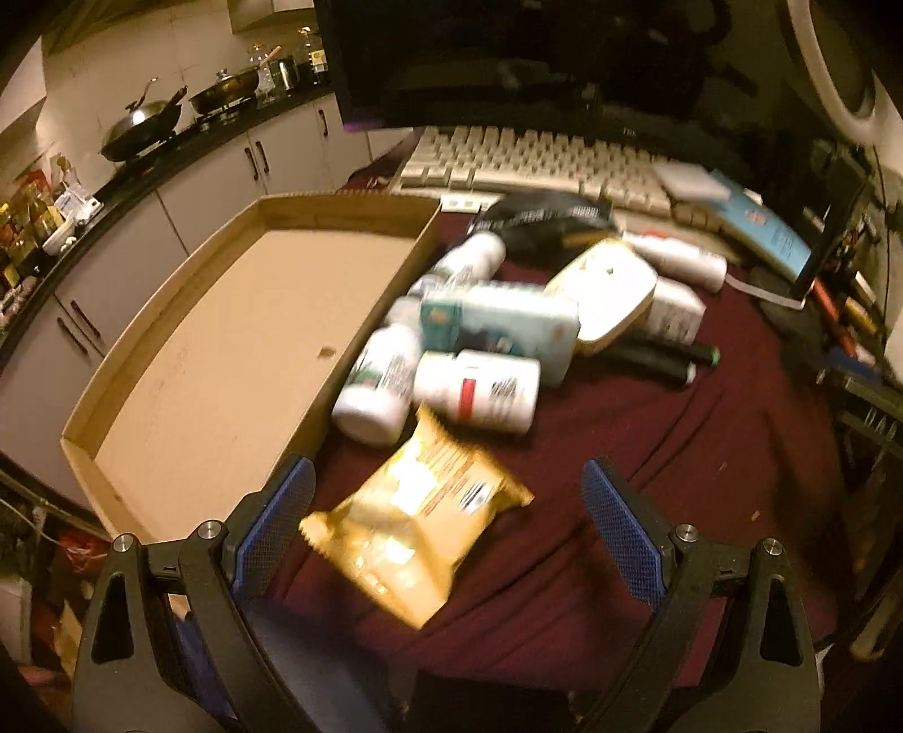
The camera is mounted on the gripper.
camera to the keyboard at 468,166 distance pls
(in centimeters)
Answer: 31.5
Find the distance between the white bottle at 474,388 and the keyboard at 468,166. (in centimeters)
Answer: 27.0
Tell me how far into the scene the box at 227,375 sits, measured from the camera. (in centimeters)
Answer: 20.0
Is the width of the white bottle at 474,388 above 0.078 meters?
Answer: No
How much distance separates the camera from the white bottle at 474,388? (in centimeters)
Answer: 15.4
